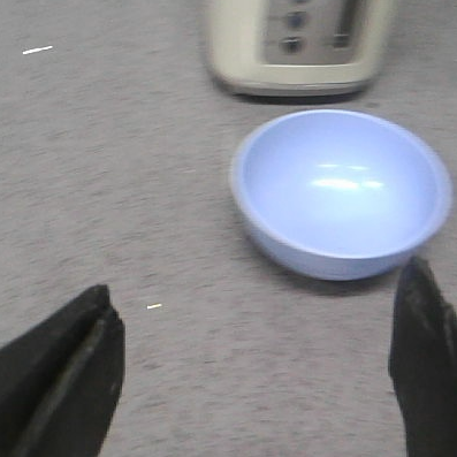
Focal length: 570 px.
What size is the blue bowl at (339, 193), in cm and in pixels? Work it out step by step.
Actual span ~ 13.2 cm
Opposite edges: (233, 195), (451, 195)
Span in pixels = 451 - 233 = 218 px
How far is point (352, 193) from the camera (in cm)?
40.4
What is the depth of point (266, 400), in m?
0.308
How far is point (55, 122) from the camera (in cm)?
45.3
